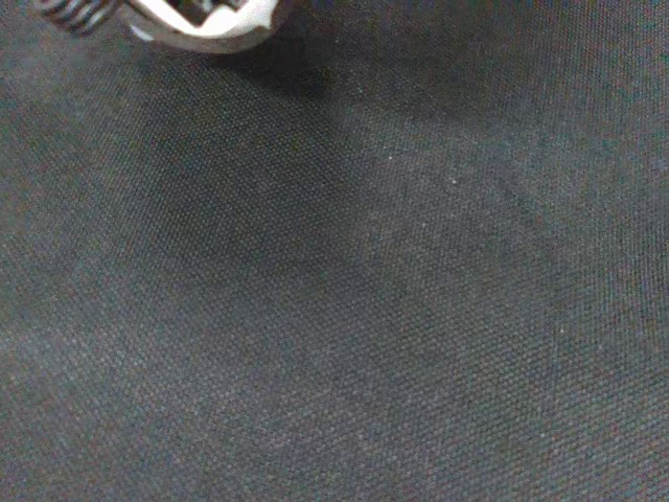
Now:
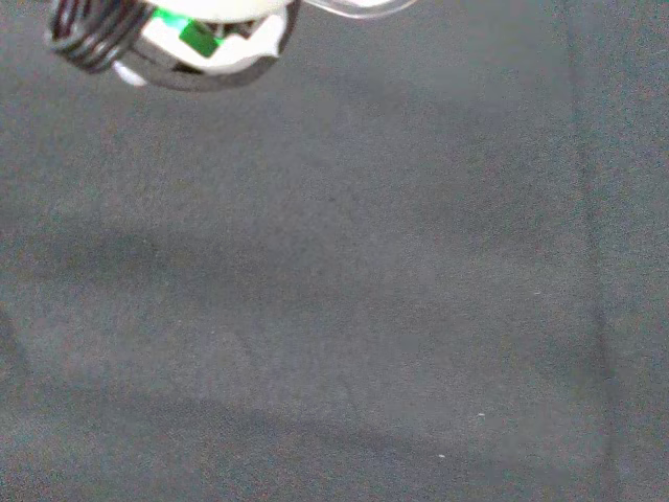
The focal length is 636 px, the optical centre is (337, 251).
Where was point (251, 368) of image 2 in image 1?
[545, 258]
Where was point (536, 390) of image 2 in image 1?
out of view
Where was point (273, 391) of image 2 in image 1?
[595, 306]
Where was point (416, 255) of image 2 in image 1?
out of view
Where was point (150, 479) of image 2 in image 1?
[363, 466]
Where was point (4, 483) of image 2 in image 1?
[75, 453]
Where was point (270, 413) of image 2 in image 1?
[595, 350]
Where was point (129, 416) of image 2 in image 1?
[314, 335]
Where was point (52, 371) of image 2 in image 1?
[168, 239]
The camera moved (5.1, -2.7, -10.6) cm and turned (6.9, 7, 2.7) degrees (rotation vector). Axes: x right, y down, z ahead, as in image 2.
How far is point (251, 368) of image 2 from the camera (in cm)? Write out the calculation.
Match in image 1: (545, 258)
Lens distortion: small
Without the rotation = (545, 258) rotated by (-6.9, -7, -2.7) degrees = (465, 326)
Parallax in x = 465 - 251 = 214 px
Pixels from centre = 465 - 337 = 128 px
Depth = (focal length * move right - pixels from centre * move ahead) / parallax = (636 * 5.1 - 128 * (-10.6)) / 214 = (3243.6 - (-1356.8)) / 214 = 4600.4 / 214 = 21.5 cm
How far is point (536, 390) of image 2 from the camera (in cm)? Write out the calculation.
Match in image 1: out of view, so can't triangulate
Depth: about 22.3 cm
